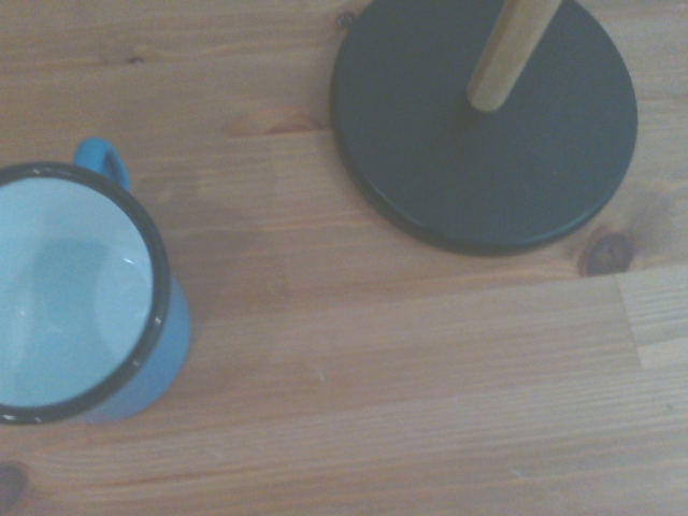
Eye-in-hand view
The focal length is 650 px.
Operator: Would the point at 309,132 be more than 20 cm from the camera in this shot?
Robot: yes
Operator: What's the z-distance of the point at 385,160 from the camera? Measure in cm. Digits only.
Robot: 31.6
Operator: What's the depth of the point at 395,73 in this frame? Measure in cm. Digits only.
Robot: 32.8
